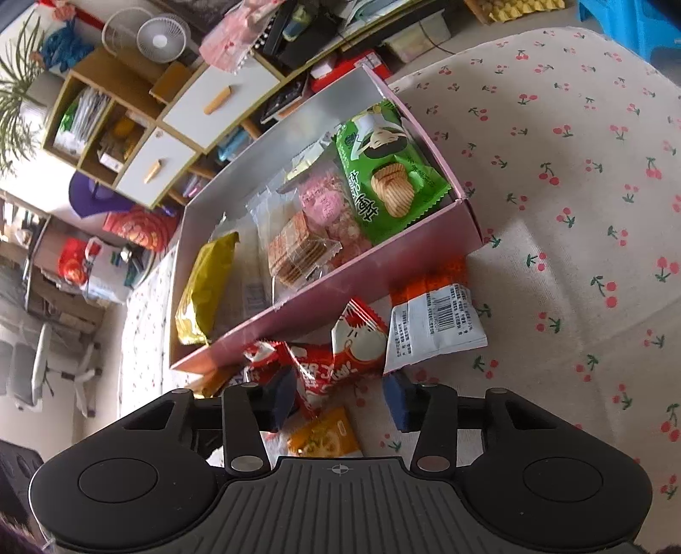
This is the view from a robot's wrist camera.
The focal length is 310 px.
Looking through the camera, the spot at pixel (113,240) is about 142 centimeters away.
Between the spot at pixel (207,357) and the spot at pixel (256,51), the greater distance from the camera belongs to the spot at pixel (256,51).
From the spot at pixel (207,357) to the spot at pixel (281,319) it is 7 centimeters.
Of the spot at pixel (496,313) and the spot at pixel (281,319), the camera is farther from the spot at pixel (281,319).
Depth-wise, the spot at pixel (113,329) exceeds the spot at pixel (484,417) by 152 centimeters.
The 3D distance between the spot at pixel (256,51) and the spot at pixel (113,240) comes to 133 centimeters.
